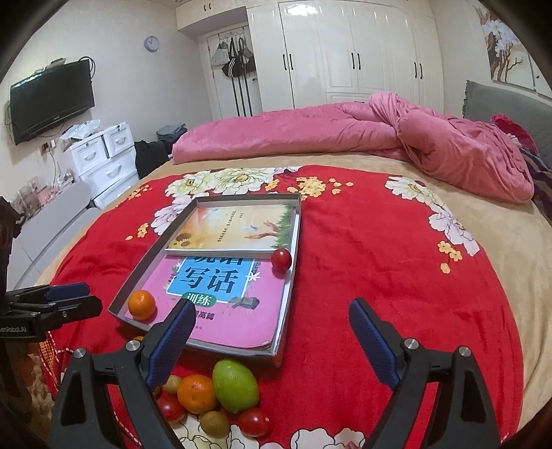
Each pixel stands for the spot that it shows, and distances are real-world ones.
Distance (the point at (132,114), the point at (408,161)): 234 cm
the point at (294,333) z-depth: 20 cm
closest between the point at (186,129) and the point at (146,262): The point at (146,262)
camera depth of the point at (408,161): 58 cm
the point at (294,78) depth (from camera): 198 cm
